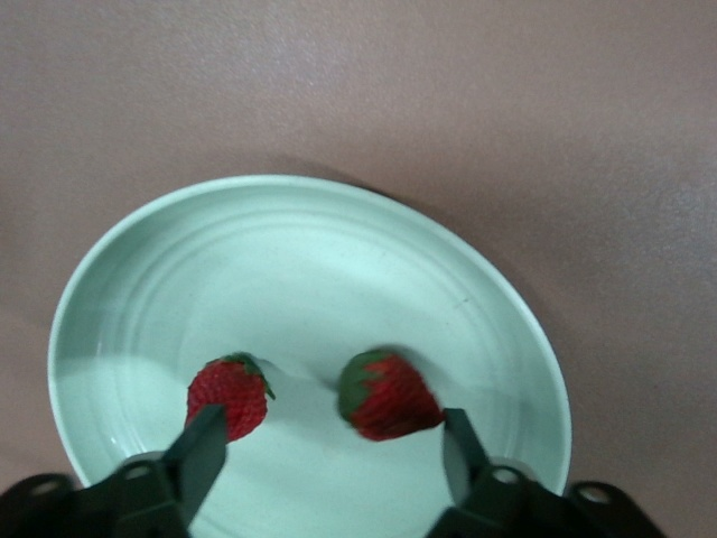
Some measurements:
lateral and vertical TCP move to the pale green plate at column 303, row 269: Left: 1 centimeter, up: 6 centimeters
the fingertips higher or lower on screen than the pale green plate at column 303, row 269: Lower
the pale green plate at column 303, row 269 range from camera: 16 centimeters
